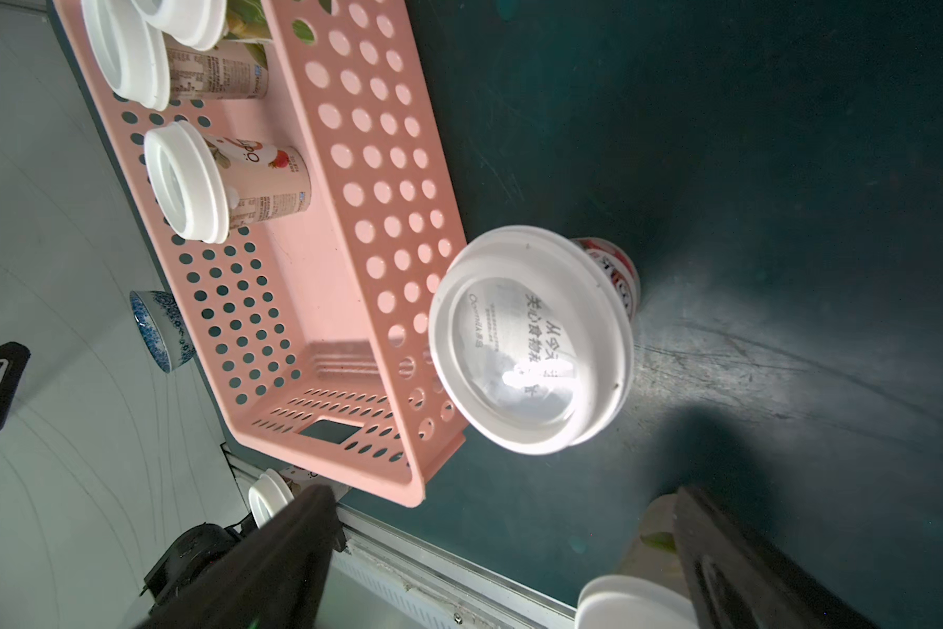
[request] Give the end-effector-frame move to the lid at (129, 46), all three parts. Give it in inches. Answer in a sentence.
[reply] You'd move 8.7 inches left, 4.8 inches up and 7.3 inches forward.
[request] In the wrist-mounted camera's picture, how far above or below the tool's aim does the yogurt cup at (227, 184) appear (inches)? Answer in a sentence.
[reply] Go 2.1 inches up.
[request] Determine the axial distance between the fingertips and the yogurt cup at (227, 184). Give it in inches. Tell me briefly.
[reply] Estimated 6.9 inches.
